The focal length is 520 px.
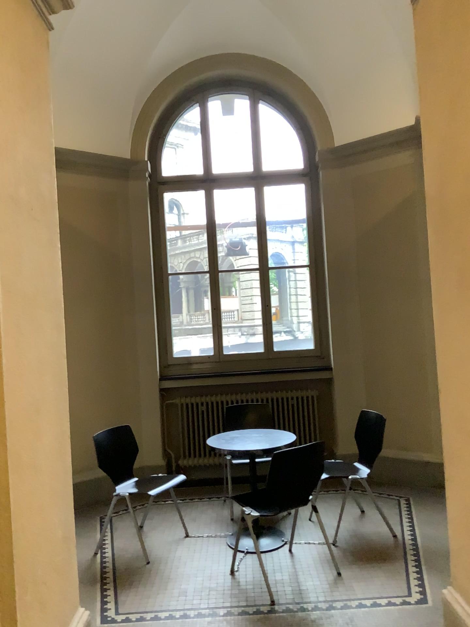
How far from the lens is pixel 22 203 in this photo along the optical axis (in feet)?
6.59

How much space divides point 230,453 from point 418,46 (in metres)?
2.65

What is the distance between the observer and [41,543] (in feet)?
6.63

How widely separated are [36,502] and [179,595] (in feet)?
4.59

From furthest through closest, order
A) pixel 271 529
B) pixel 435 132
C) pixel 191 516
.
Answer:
pixel 191 516 > pixel 271 529 > pixel 435 132

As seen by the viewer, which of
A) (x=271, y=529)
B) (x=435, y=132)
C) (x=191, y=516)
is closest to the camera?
(x=435, y=132)

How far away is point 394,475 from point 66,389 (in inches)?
131

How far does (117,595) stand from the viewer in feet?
9.89

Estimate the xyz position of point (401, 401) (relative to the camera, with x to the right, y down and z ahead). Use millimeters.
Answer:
(1533, 833, 4828)

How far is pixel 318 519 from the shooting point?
388 centimetres

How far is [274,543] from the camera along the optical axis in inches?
139

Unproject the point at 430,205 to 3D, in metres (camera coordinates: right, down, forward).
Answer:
(0.88, -0.48, 2.35)

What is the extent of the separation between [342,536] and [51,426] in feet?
7.68

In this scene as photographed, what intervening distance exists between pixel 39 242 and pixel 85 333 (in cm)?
277

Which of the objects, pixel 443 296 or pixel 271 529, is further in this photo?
pixel 271 529

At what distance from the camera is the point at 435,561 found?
3.24 m

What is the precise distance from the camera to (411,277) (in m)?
4.68

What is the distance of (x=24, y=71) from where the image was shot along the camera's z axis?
7.01 feet

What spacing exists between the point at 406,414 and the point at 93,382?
292 centimetres

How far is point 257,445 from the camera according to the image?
11.8 ft

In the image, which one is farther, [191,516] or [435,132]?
[191,516]

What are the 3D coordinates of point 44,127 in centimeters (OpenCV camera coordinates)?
(-86, -83, 234)

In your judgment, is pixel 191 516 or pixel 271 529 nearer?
pixel 271 529
